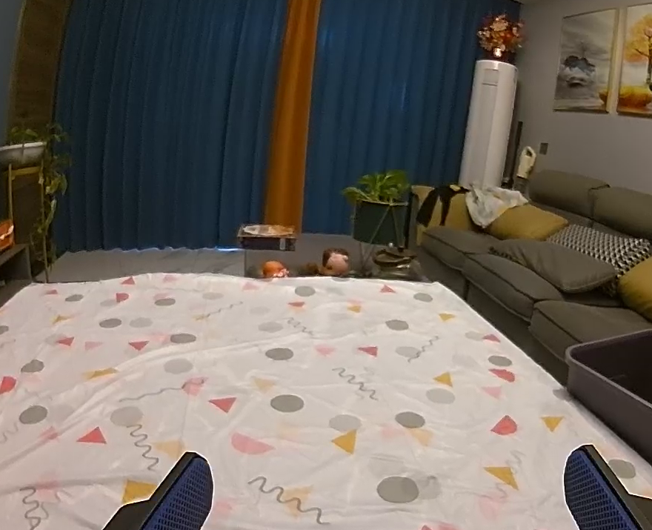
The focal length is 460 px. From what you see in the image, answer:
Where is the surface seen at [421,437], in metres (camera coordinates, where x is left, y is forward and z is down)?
(-0.084, 0.376, 0.154)

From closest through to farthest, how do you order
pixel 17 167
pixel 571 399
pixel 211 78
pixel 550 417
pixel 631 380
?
pixel 550 417
pixel 571 399
pixel 631 380
pixel 17 167
pixel 211 78

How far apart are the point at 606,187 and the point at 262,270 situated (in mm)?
2088

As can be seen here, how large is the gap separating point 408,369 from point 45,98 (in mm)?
3401

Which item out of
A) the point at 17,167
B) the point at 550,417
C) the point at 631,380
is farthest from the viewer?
the point at 17,167

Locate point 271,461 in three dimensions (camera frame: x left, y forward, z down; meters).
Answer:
(0.047, 0.335, 0.154)

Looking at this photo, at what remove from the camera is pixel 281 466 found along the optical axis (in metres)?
0.329

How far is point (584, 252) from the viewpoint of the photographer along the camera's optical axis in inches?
78.52

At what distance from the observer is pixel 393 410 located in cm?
41.8

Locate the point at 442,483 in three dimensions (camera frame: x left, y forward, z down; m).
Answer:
(-0.090, 0.317, 0.171)

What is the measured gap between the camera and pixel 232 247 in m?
3.398

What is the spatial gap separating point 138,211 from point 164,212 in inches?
8.17

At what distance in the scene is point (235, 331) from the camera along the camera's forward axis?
1.857 ft

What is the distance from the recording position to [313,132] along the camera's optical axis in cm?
333.1

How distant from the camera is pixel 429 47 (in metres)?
3.292

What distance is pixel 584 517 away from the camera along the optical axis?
77mm

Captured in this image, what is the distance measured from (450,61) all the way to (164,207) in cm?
250.4

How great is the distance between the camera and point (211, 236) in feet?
11.097

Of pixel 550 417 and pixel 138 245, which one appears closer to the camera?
pixel 550 417

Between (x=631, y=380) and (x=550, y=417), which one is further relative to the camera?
(x=631, y=380)

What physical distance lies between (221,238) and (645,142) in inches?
117.34

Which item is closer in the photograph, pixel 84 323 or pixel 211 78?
pixel 84 323

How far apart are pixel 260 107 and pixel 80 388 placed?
309.9 centimetres
